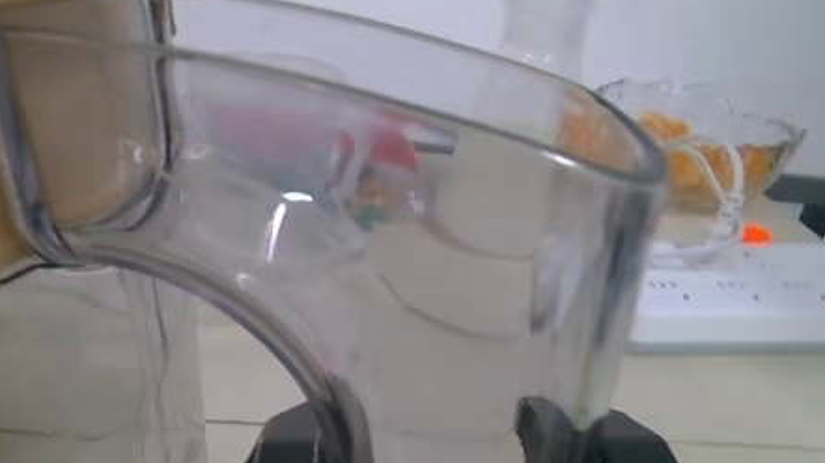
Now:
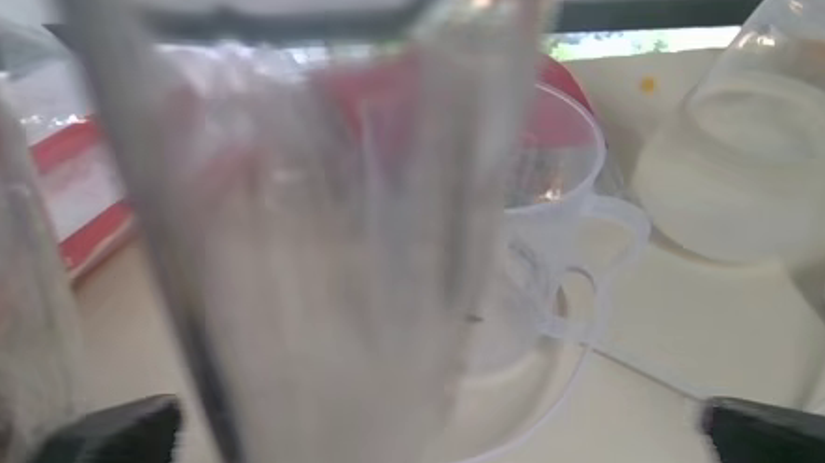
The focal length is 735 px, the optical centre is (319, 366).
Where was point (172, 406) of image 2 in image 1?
on the gripper
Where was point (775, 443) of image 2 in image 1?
on the gripper
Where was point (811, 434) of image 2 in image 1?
on the gripper
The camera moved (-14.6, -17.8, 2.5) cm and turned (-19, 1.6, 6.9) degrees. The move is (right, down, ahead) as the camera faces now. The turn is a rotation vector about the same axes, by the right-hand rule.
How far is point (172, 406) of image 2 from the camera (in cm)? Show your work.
In image 1: it moves with the camera, so can't triangulate
Depth ≈ 9.7 cm
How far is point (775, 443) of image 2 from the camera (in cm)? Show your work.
In image 1: it moves with the camera, so can't triangulate
Depth ≈ 8.4 cm
